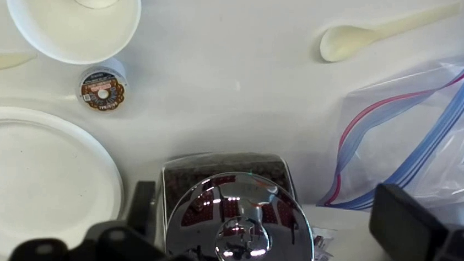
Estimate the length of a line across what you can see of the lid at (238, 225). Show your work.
True size ≈ 13.9 cm
Endpoints: (180, 199), (312, 258)
Size in the image = √((312 - 180)² + (258 - 199)²) = 145 px
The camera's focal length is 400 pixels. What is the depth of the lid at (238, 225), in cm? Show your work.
Distance from the camera = focal length × true size / size in the image = 400 × 13.9 / 145 = 38.3 cm
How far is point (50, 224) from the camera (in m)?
0.52
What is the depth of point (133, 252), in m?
0.11
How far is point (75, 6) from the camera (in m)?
0.36
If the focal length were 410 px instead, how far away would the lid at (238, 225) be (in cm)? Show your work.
Distance from the camera = focal length × true size / size in the image = 410 × 13.9 / 145 = 39.3 cm
